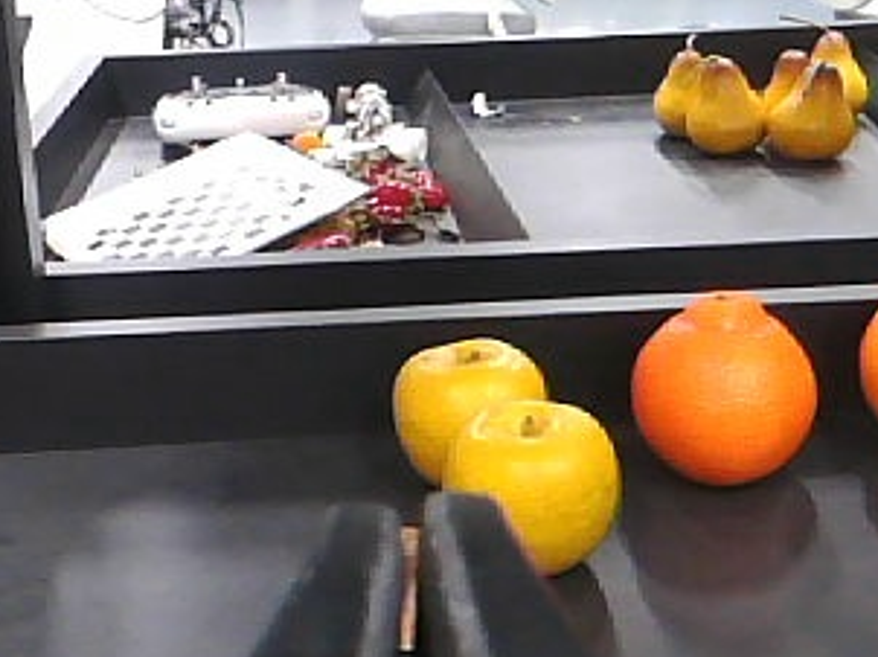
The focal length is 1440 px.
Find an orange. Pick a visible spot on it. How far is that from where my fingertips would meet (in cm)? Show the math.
Where the fingertips would meet: at (412, 599), depth ≈ 12.0 cm
Orange: at (722, 385), depth ≈ 71.0 cm
Ahead = object depth − fingertip depth = 71.0 − 12.0 = 59.0 cm
Right of the fingertips ≈ 15.3 cm
Down from the fingertips ≈ 4.2 cm
Straight-line distance = √(ahead² + right² + down²) = √(59.0² + 15.3² + 4.2²) = 61.1 cm
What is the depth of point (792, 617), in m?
0.625
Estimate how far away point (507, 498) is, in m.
0.636
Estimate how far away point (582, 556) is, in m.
0.652
